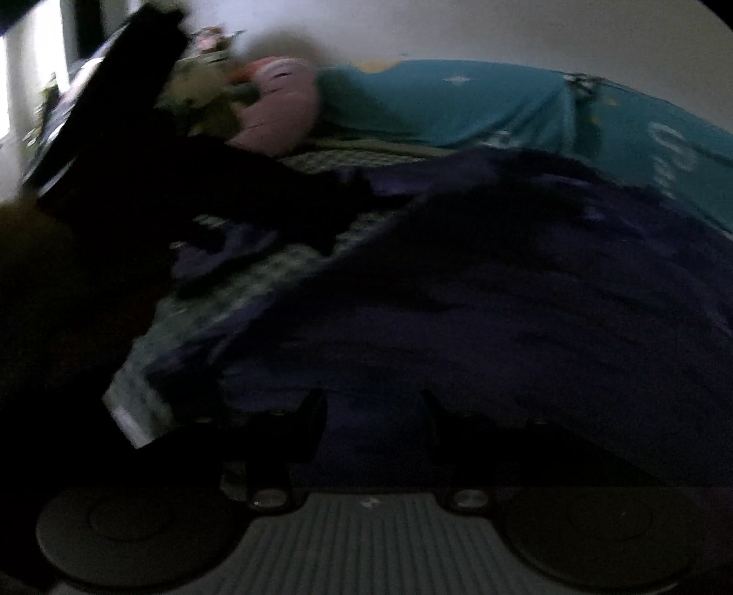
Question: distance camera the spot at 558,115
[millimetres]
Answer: Roughly 384 mm.

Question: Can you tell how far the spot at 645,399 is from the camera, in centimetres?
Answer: Approximately 15.5 cm.

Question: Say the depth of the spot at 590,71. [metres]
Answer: It's about 0.364 m away.

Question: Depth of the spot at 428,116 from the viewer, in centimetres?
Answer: Its depth is about 50.2 cm.

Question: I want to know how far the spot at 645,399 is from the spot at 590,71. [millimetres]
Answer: Roughly 539 mm in a straight line.

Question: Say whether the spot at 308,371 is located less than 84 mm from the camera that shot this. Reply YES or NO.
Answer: NO

